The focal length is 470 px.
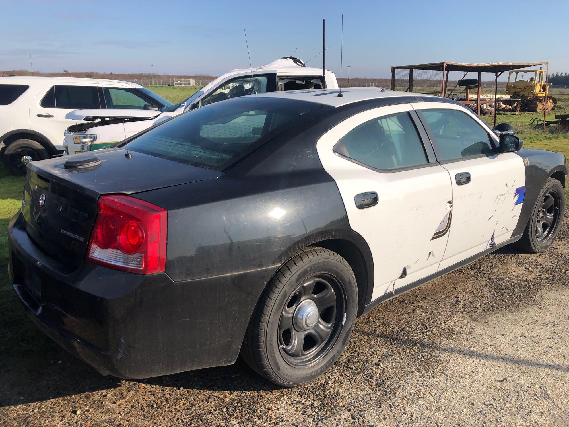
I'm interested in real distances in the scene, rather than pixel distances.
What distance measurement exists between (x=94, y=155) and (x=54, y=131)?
6.63m

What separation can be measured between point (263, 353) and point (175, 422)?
548 millimetres

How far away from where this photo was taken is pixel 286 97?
336cm

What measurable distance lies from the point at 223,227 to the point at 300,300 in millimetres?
705

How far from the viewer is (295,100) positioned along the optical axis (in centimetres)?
324

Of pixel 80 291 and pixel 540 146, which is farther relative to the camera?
pixel 540 146

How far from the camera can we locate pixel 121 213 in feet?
6.82

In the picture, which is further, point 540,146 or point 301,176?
point 540,146

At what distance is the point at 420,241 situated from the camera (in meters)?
3.14

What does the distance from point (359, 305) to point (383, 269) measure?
10.7 inches

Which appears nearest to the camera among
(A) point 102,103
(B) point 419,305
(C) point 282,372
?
(C) point 282,372

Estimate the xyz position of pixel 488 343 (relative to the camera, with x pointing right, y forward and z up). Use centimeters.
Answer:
(137, 316, -88)

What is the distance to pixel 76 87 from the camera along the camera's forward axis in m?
8.94

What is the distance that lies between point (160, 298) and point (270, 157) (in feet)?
3.15

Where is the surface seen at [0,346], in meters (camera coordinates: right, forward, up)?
(-1.74, 2.86, -0.81)

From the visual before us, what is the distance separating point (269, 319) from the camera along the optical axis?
2367 mm

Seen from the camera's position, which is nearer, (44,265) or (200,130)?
(44,265)

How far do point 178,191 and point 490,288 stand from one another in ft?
9.97

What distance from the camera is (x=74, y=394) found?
8.22 ft

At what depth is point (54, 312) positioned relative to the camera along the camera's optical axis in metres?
2.25

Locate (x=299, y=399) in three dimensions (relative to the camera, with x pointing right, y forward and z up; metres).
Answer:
(0.08, 2.56, -1.01)

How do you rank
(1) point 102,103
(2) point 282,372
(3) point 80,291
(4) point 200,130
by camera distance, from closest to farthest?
(3) point 80,291, (2) point 282,372, (4) point 200,130, (1) point 102,103

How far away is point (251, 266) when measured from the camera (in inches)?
88.8
